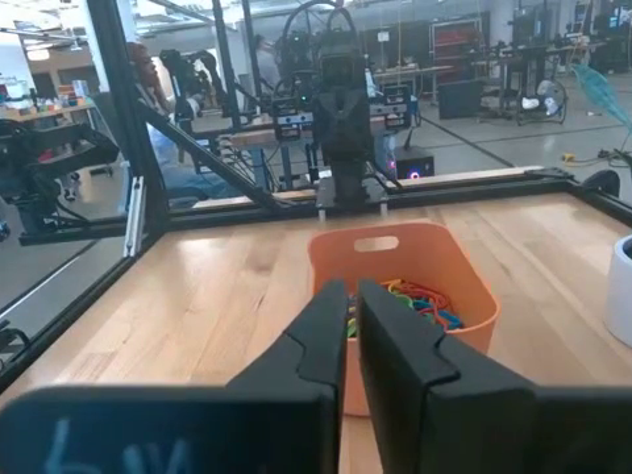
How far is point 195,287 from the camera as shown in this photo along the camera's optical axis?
561 millimetres

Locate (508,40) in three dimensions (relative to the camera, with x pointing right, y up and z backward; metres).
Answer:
(1.742, 1.779, -3.869)

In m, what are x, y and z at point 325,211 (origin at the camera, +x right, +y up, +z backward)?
(0.017, 0.045, -0.748)

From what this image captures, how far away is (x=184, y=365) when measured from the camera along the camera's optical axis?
40.6 centimetres

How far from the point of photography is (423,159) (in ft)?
8.358

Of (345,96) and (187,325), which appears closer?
(187,325)

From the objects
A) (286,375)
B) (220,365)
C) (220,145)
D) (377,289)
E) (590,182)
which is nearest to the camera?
(286,375)

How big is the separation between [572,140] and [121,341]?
3.793 meters

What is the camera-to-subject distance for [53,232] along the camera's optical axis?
30.39 inches

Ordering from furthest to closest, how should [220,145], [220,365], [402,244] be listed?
[220,145], [402,244], [220,365]

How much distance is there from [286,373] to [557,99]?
4701 mm

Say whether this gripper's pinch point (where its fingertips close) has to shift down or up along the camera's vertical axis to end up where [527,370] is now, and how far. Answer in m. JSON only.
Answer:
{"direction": "down", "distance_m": 0.089}

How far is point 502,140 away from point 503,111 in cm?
60.0

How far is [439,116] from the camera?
404.5 cm

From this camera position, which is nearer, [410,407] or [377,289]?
[410,407]

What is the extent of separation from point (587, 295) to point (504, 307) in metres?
0.085

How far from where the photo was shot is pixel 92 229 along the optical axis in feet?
2.559

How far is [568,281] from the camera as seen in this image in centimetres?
46.7

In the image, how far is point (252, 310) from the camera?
1.600 feet

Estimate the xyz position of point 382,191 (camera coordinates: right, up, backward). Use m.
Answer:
(0.115, 0.079, -0.751)

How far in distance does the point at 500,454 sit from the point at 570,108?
4734 millimetres

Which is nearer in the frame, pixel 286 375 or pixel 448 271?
pixel 286 375

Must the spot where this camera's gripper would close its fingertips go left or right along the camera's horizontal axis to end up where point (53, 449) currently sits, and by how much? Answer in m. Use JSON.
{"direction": "left", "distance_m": 0.031}

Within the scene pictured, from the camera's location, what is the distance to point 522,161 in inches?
118.20

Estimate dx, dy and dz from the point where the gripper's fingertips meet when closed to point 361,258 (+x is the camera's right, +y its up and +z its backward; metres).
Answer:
(0.040, -0.005, -0.357)

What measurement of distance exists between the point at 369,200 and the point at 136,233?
15.34 inches

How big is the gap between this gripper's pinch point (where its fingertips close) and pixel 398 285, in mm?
355
